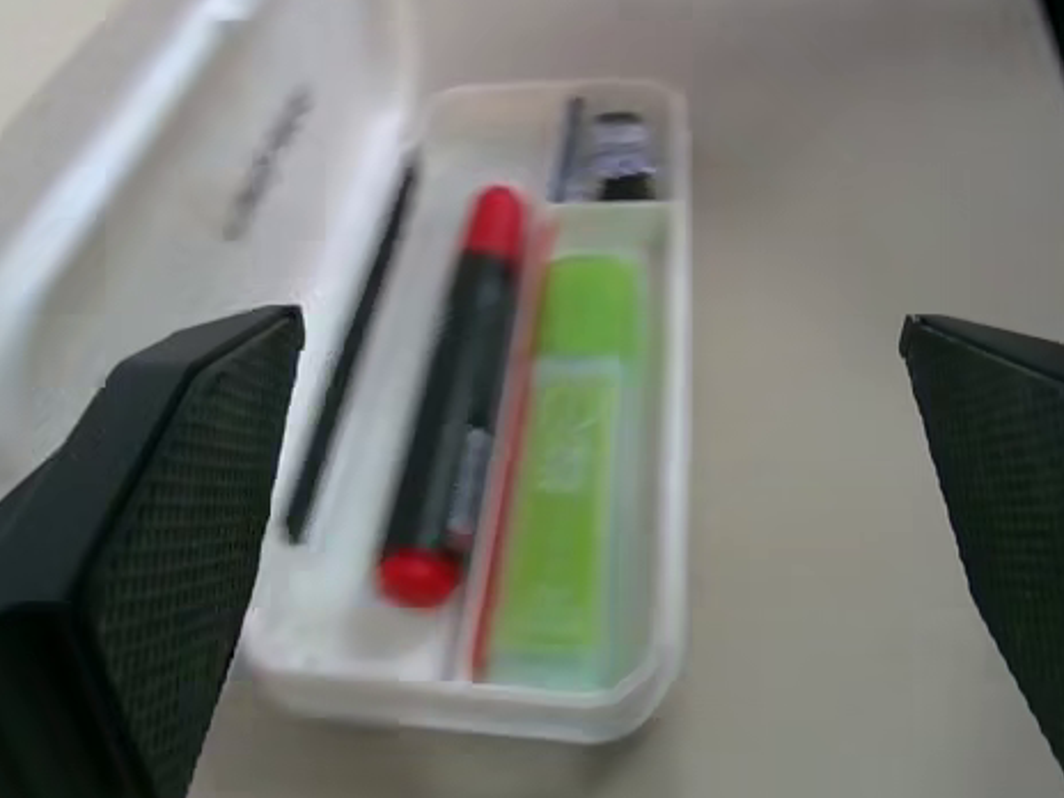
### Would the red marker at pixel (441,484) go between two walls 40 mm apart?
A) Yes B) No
A

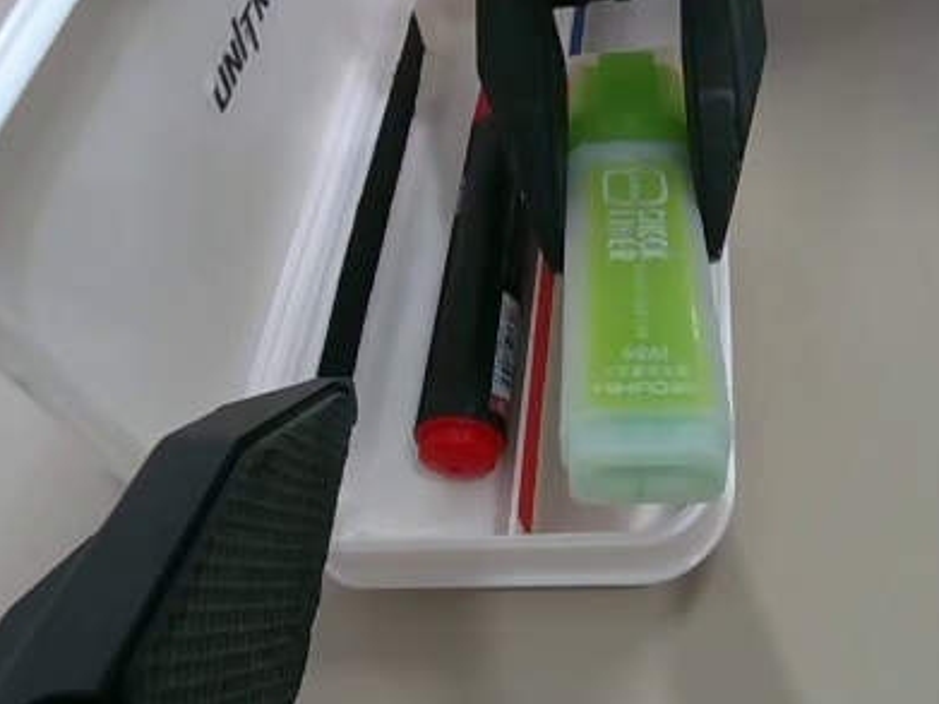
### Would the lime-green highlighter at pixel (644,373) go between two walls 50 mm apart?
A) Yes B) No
A

